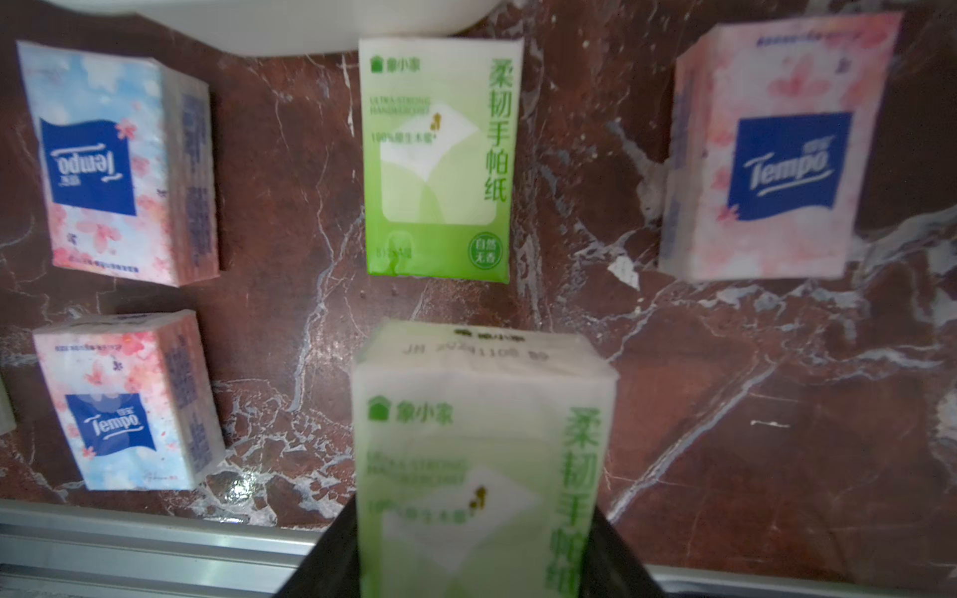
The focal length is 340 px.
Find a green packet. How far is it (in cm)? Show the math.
Pixel: (482, 455)
Edges: (355, 459), (604, 459)
Size in the image = 604 - 355 = 249 px
Actual size: about 4.9 cm
Distance = focal length * actual size / size in the image = 340 * 4.9 / 249 = 6.7 cm
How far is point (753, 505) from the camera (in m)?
0.171
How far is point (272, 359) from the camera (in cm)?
16.7
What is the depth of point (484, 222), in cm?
11.7
